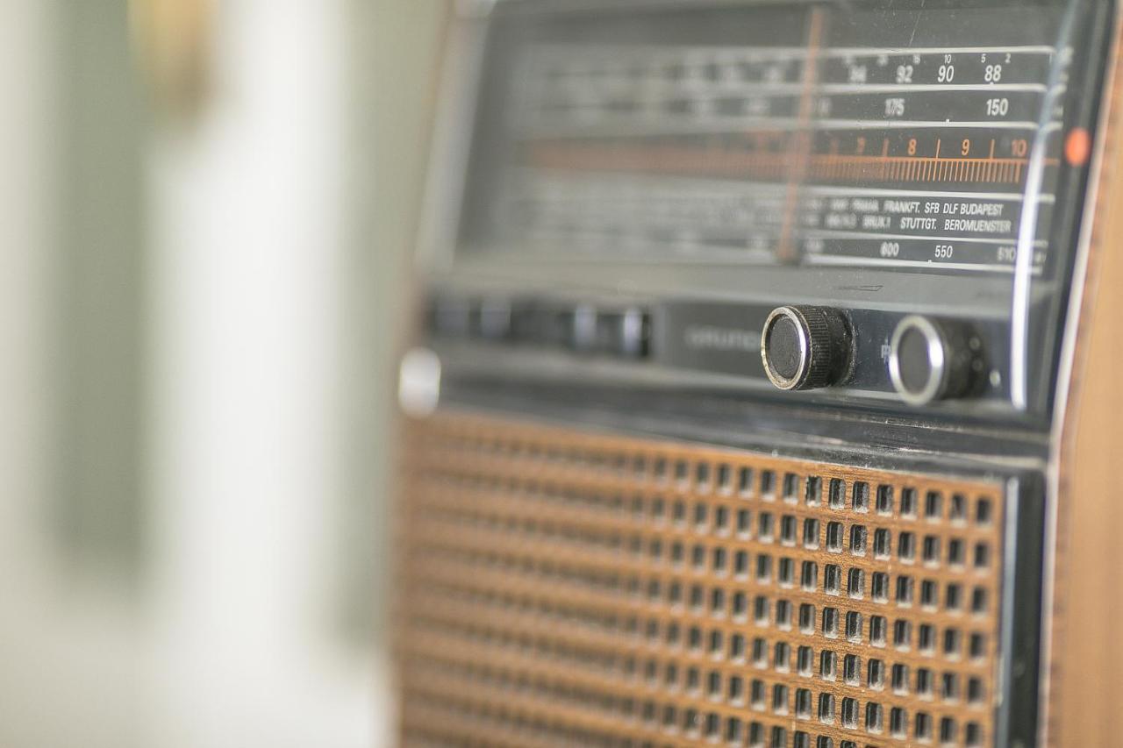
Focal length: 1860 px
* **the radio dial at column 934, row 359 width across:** 0.021 m.
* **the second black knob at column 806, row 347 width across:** 0.021 m.
